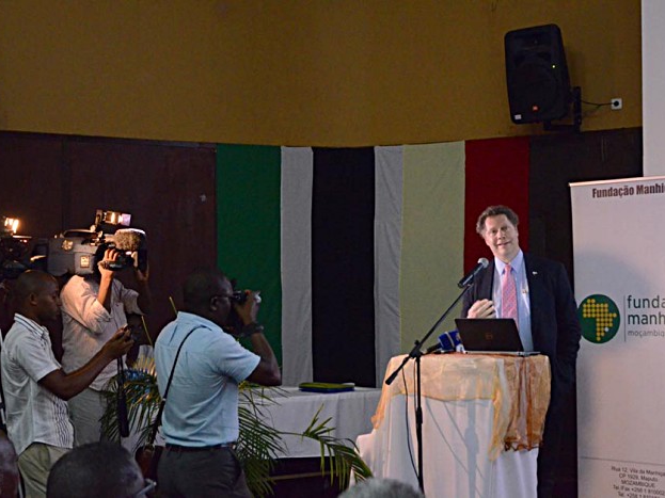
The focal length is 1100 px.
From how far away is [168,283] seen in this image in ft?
27.1

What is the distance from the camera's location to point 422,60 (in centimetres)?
839

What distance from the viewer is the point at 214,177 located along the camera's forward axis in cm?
846

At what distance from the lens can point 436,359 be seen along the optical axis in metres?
5.17

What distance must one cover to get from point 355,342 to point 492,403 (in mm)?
3593

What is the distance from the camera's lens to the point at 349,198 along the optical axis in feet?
28.2

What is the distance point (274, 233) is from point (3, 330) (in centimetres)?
227

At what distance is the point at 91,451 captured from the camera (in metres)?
2.29

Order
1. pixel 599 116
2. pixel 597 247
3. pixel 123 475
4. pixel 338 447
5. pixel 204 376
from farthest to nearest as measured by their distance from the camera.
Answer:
pixel 599 116 → pixel 597 247 → pixel 338 447 → pixel 204 376 → pixel 123 475

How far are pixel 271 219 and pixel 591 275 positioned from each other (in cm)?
304

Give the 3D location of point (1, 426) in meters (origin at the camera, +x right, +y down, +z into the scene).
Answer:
(-1.79, 0.96, 5.92)

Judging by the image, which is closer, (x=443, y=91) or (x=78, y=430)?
(x=78, y=430)

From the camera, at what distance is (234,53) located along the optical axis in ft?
28.4

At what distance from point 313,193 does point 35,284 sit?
14.1 feet

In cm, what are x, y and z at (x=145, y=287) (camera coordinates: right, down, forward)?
(-118, 24, 693)

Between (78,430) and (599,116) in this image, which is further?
(599,116)

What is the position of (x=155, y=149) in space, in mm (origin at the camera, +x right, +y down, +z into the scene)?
(-1328, -744, 8227)

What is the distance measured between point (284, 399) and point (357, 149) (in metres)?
2.58

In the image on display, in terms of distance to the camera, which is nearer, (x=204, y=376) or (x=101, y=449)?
(x=101, y=449)

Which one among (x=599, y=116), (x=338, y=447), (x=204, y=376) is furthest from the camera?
(x=599, y=116)

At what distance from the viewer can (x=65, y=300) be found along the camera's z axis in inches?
252

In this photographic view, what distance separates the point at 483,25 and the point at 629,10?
3.67ft

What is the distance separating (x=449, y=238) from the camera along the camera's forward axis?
26.6 ft
